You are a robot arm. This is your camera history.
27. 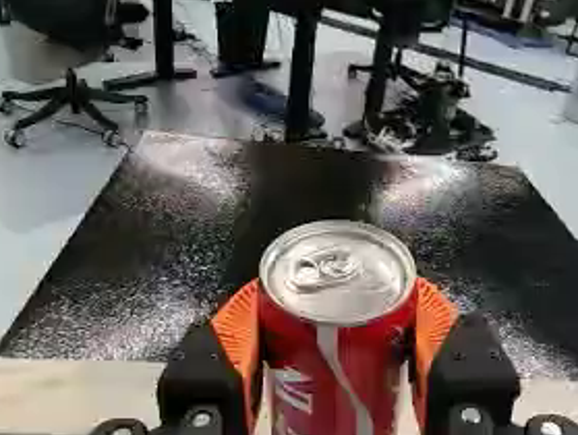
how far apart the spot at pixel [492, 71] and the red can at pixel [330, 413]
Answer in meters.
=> 4.53m.
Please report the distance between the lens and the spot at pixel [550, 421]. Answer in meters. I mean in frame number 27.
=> 0.12m.
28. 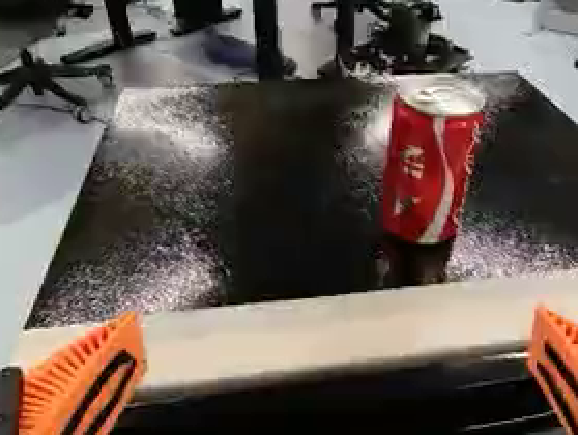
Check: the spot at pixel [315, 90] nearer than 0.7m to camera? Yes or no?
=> Yes.
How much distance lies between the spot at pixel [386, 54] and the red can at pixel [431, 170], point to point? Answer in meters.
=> 2.24m.
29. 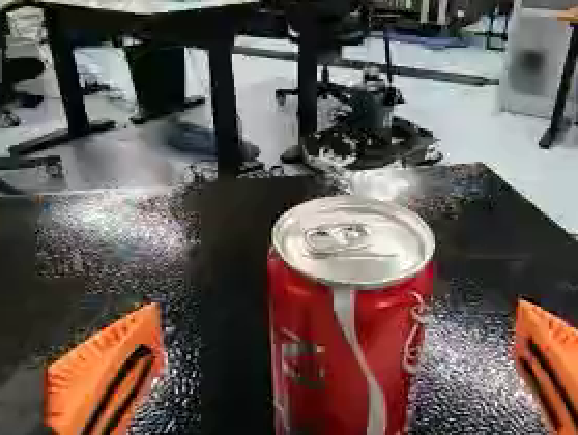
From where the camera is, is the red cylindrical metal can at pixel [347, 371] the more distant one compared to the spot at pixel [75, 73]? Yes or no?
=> No.
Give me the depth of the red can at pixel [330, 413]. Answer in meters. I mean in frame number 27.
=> 0.18m.
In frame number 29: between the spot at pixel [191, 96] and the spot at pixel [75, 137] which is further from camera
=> The spot at pixel [191, 96].
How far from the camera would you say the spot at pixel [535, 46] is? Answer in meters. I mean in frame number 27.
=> 5.01m.
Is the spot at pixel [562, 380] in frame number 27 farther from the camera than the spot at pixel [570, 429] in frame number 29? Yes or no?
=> Yes.
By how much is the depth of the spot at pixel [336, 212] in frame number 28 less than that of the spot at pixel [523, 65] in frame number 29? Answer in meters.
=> 2.74m.
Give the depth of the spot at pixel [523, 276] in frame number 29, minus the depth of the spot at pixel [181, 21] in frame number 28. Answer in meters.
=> -3.01m.
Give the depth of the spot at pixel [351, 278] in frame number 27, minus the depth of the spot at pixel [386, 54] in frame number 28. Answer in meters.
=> -2.20m.
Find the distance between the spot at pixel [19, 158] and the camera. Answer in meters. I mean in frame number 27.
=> 2.12m.
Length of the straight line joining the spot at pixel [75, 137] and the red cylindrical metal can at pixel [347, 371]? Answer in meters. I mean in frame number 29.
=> 2.99m.
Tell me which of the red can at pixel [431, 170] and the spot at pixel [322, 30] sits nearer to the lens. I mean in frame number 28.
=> The red can at pixel [431, 170].
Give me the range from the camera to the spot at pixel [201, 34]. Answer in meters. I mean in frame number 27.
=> 4.04m.
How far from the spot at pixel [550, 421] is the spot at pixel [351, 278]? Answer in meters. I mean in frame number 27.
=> 0.08m.
